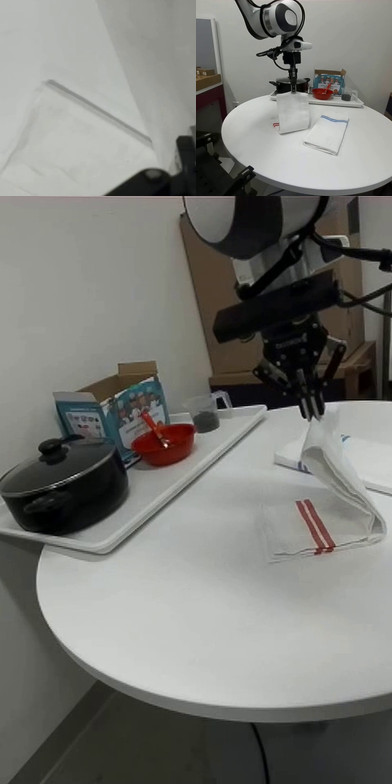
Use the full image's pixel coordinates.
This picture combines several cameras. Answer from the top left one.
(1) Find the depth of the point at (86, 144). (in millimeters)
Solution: 377 millimeters
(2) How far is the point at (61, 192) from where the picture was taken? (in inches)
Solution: 16.3 inches
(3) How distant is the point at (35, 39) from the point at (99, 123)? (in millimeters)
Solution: 105 millimeters
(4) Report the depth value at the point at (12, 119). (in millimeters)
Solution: 405 millimeters
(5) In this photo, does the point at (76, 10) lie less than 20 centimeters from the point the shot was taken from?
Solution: No
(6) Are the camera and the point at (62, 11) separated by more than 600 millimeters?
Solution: No
